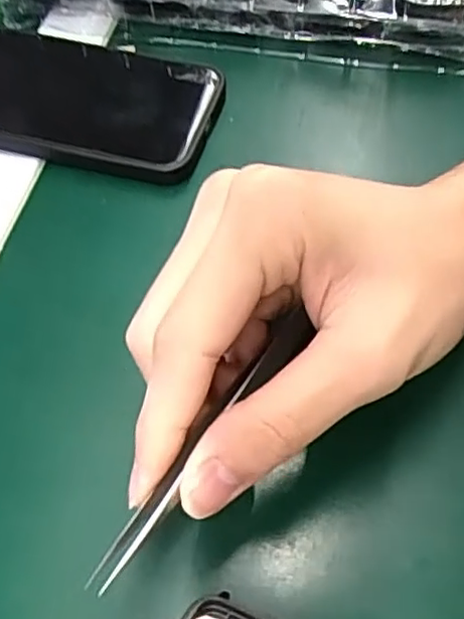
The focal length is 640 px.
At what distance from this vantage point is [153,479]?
0.602ft

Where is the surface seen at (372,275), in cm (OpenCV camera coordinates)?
(4.2, -1.0, 18.6)

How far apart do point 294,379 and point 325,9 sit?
229 millimetres

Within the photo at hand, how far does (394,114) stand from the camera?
1.111 feet

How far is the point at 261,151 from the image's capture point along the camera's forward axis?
1.078 feet

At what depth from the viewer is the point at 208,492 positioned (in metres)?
0.18

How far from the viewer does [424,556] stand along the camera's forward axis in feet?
0.69

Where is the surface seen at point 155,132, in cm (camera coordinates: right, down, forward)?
(-3.5, -8.3, 30.8)

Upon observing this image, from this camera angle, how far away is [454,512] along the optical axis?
0.21m

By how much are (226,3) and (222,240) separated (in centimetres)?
22.9

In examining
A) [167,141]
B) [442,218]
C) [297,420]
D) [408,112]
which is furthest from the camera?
[408,112]

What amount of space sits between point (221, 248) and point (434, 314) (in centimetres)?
6.6

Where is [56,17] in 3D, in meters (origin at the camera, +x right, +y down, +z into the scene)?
(-0.097, -0.163, 0.377)

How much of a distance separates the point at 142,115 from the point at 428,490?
218 mm

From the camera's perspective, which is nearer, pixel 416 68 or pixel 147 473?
pixel 147 473

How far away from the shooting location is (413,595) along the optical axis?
0.669 feet

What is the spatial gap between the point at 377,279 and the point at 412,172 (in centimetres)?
18.2

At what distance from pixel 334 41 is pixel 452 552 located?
266 mm

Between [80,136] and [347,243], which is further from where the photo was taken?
[80,136]

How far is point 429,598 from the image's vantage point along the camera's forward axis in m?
0.20

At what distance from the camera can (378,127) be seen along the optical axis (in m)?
0.34

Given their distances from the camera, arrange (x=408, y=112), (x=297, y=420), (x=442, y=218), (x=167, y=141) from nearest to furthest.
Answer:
(x=297, y=420), (x=442, y=218), (x=167, y=141), (x=408, y=112)

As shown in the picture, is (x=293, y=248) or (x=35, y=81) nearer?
(x=293, y=248)
